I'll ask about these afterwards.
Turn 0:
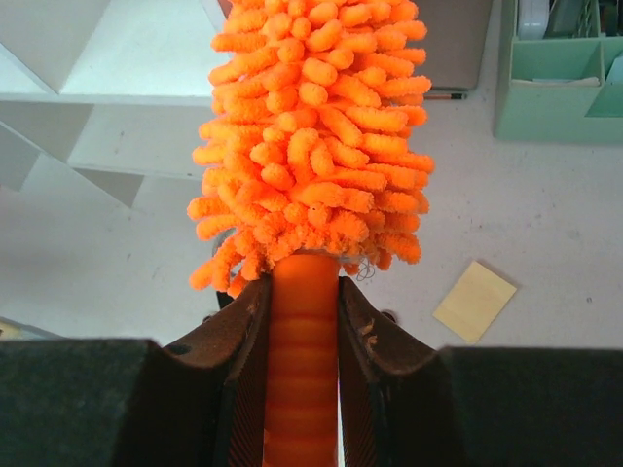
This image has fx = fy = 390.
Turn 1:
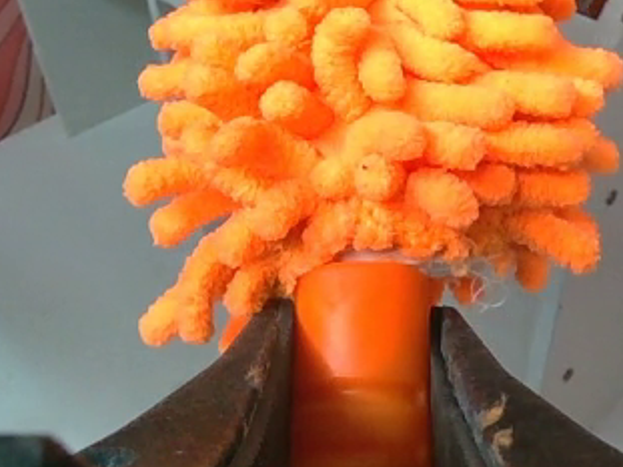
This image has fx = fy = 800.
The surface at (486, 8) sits 143mm from the camera.
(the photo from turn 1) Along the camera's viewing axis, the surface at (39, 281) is 671mm out.
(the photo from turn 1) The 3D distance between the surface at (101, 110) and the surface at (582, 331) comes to 581mm.
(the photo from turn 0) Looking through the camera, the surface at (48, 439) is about 30mm away.
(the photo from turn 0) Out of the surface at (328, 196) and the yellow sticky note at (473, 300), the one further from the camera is the yellow sticky note at (473, 300).
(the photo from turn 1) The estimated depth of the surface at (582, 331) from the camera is 400mm.
